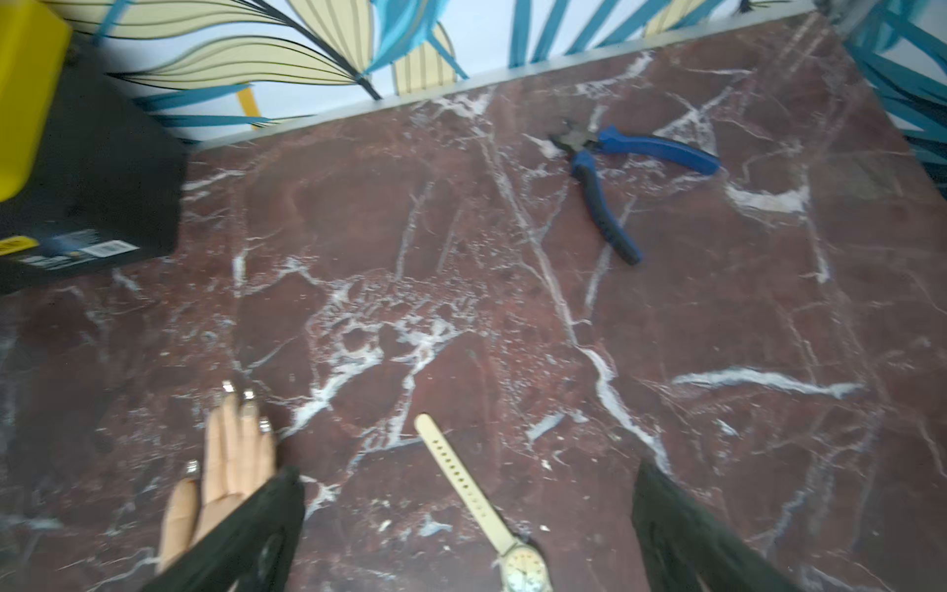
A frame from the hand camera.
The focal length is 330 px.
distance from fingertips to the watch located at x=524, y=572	20.5 cm
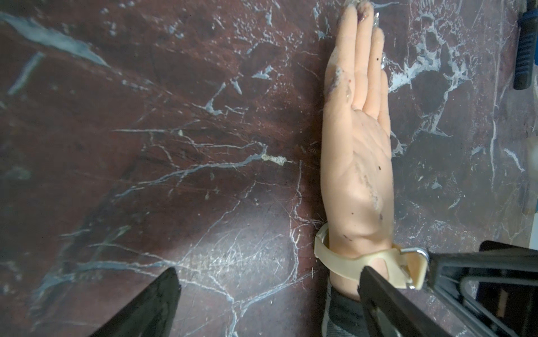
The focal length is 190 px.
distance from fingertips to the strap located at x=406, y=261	9.8 cm
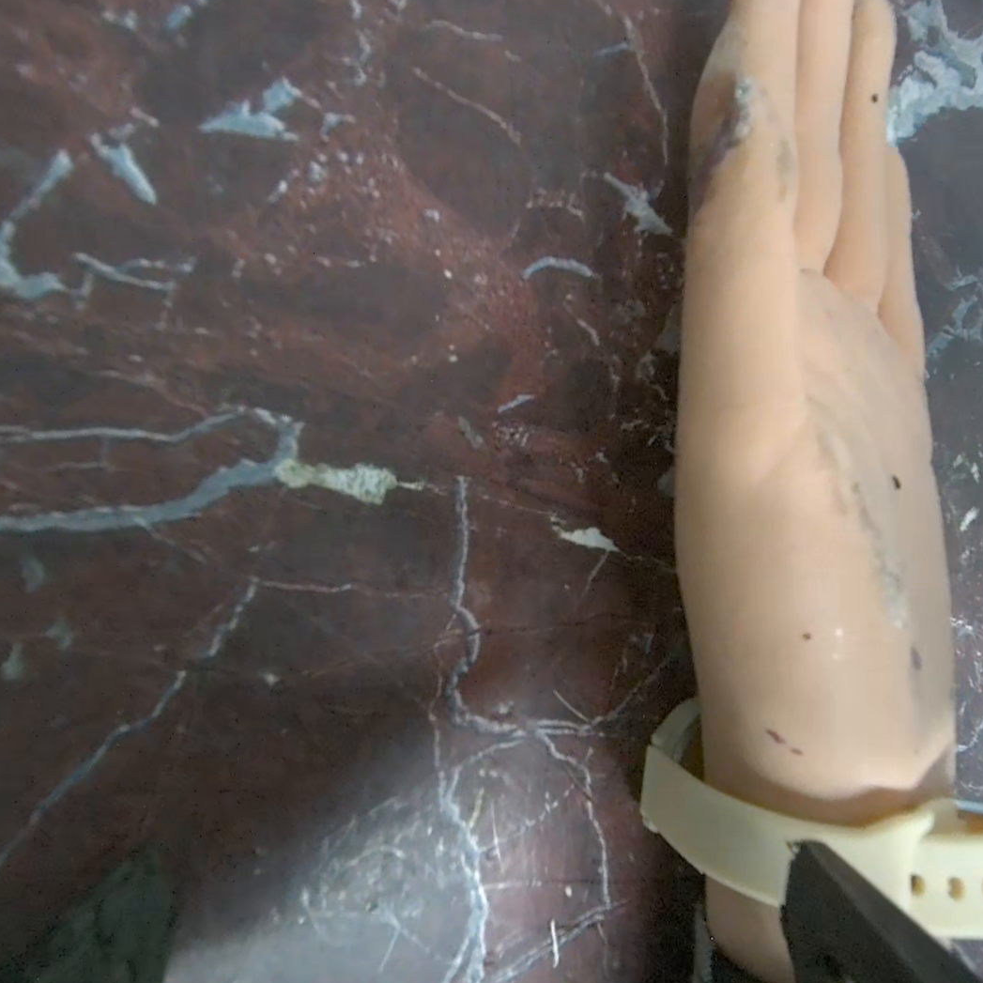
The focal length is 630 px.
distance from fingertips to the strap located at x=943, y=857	7.8 cm
